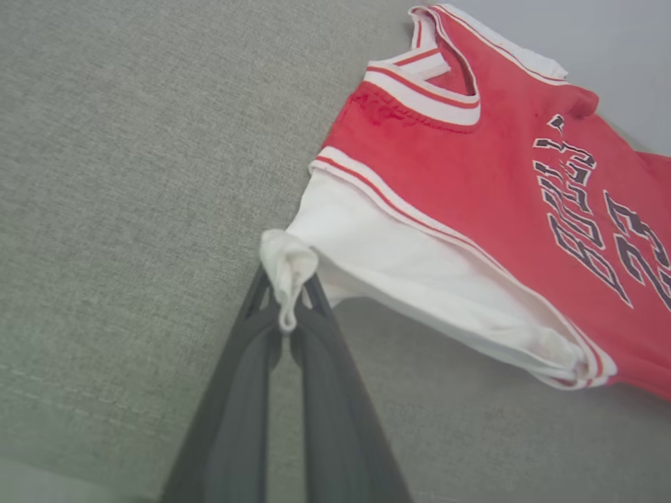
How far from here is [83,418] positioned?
11.5cm

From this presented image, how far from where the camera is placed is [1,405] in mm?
104

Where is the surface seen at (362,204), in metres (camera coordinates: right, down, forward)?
(0.013, -0.024, 0.177)

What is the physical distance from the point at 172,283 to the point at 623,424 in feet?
0.90

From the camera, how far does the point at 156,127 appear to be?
154 millimetres

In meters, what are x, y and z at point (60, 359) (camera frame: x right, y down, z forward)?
(-0.101, 0.040, 0.115)

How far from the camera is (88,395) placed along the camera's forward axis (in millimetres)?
117

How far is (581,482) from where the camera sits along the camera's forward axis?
7.77 inches

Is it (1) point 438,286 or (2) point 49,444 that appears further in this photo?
(1) point 438,286

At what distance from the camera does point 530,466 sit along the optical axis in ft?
0.61

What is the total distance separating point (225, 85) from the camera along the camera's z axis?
0.18 metres

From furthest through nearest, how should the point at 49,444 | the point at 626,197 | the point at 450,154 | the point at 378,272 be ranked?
the point at 626,197
the point at 450,154
the point at 378,272
the point at 49,444

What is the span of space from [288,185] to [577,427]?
212 millimetres

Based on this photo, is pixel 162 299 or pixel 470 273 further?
pixel 470 273

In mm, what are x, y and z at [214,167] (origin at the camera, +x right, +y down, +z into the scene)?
(-58, -40, 158)

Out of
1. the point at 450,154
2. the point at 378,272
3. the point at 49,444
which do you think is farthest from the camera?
the point at 450,154

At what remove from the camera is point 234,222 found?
0.503 ft

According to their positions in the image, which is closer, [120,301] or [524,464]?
[120,301]

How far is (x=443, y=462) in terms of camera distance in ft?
0.56

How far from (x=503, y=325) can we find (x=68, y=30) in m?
0.27

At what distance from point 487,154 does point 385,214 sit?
0.11 m

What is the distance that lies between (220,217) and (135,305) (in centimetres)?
5.1

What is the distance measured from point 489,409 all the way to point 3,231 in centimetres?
23.5
